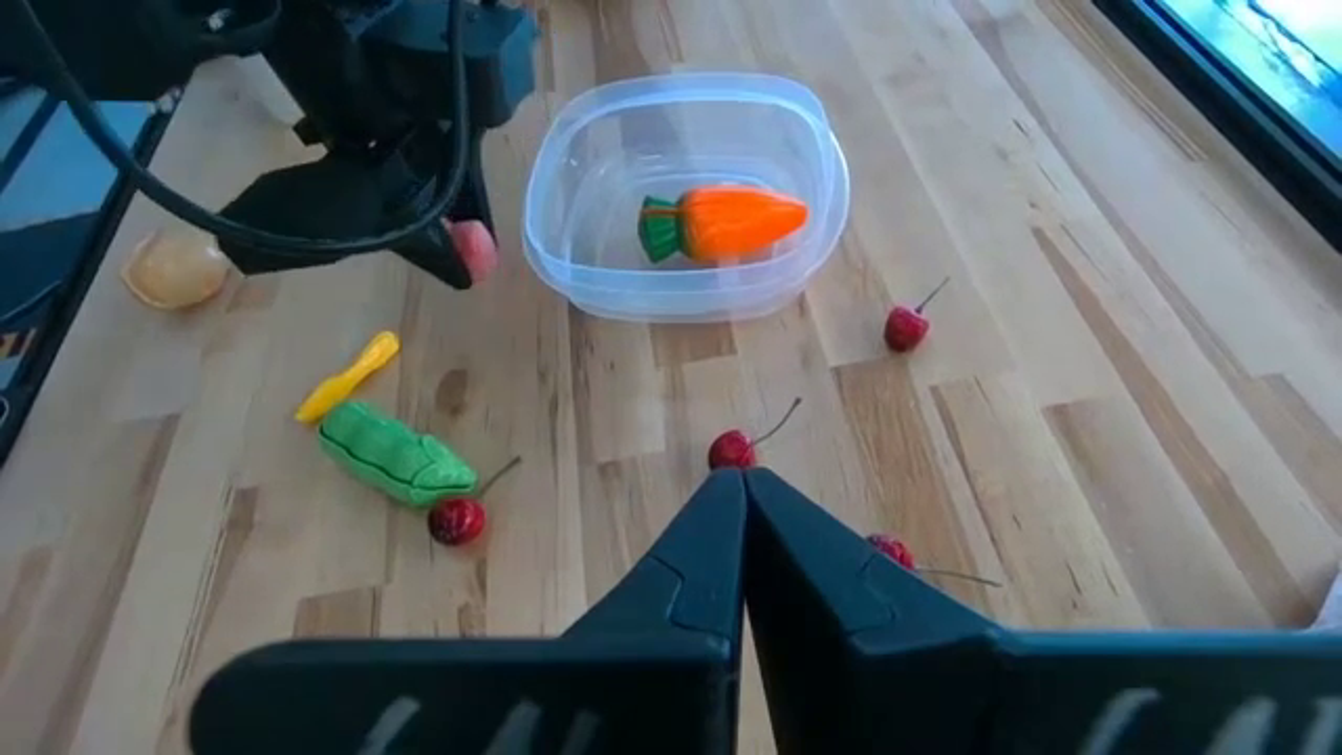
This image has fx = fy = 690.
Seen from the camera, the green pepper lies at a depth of 32 cm.
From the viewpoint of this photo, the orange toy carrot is 38 cm away.
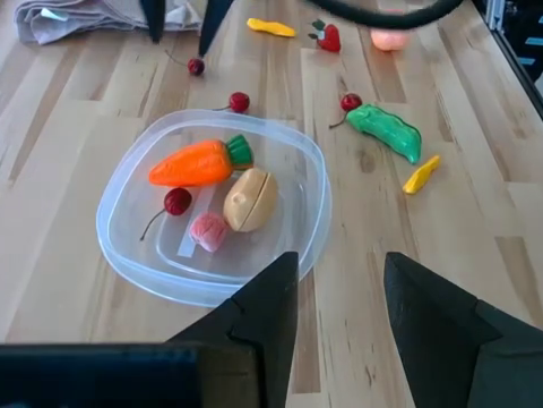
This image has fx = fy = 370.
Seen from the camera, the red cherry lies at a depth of 30 cm.
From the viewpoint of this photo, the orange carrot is 30 cm away.
